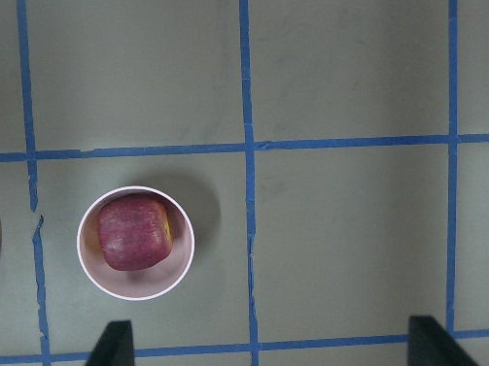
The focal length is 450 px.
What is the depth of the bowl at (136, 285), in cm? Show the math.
True size ≈ 11.9 cm
Edges: (77, 243), (193, 243)
Size in pixels = 193 - 77 = 116 px
Depth = focal length · true size / size in pixels = 450 · 11.9 / 116 = 46.2 cm
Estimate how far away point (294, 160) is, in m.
0.515
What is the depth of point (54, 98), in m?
0.498
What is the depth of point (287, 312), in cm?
53.1
